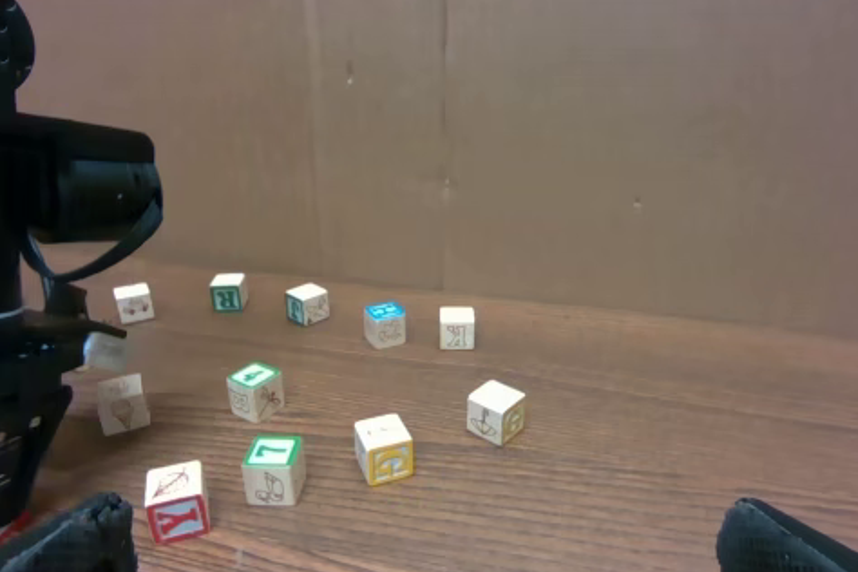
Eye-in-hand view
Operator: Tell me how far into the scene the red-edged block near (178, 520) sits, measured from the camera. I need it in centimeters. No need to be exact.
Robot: 32 cm
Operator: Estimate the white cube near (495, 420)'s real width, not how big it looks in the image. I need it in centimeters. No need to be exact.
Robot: 4 cm
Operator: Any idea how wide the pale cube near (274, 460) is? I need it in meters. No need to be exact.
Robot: 0.04 m
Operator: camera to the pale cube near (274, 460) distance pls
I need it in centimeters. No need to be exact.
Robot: 34 cm
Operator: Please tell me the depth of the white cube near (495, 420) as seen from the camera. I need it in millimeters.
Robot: 398 mm
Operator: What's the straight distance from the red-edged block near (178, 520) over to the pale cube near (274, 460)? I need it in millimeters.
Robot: 59 mm
